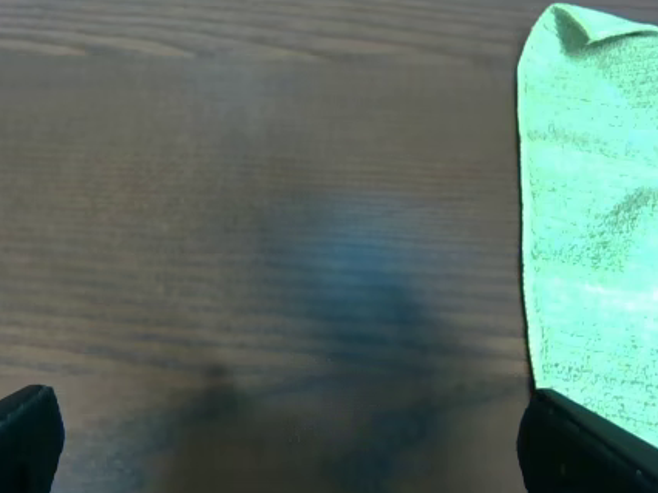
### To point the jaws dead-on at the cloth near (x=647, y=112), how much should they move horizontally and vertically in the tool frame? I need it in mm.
right: 199 millimeters, up: 13 millimeters

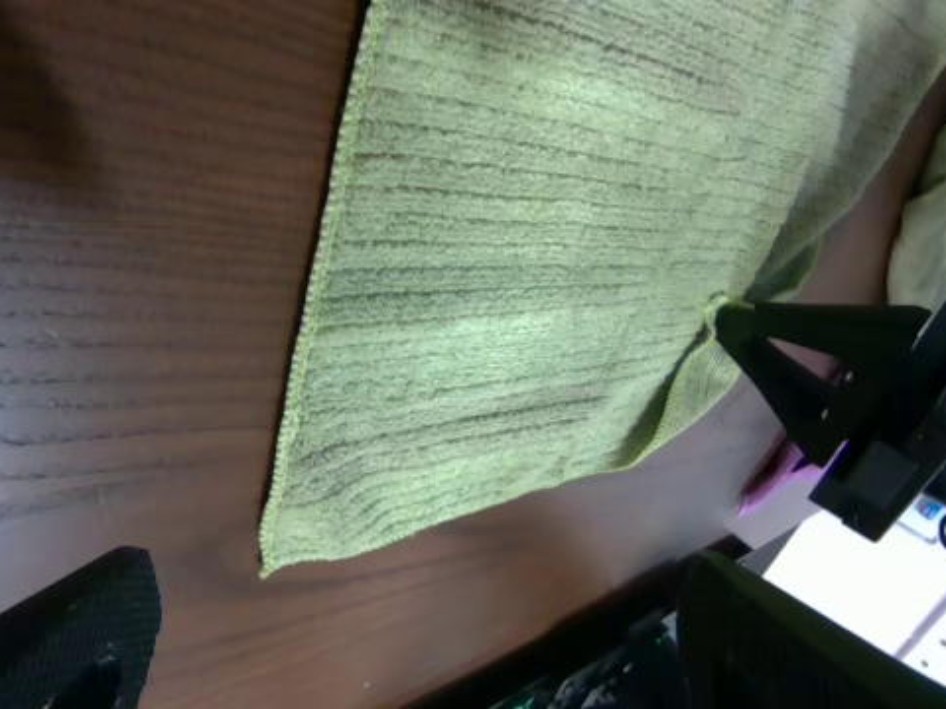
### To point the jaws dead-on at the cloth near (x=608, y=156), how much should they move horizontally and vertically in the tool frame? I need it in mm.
right: 63 millimeters, up: 39 millimeters

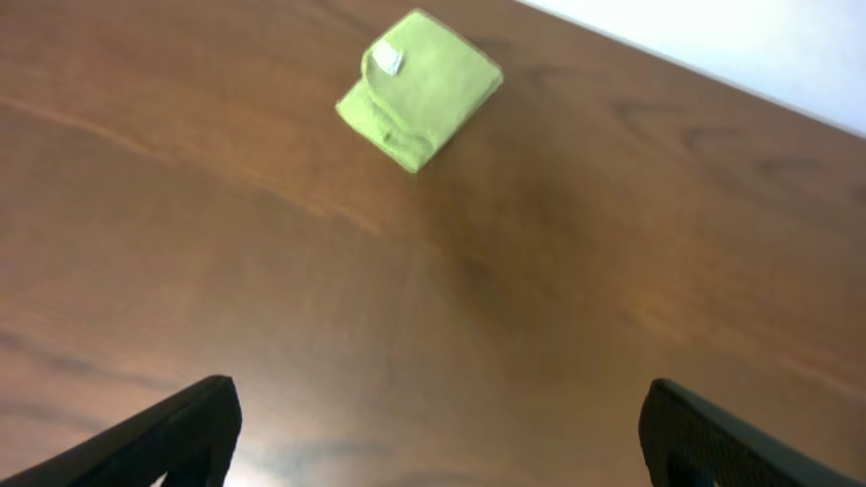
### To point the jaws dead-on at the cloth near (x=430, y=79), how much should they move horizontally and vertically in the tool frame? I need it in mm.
left: 6 millimeters, up: 25 millimeters

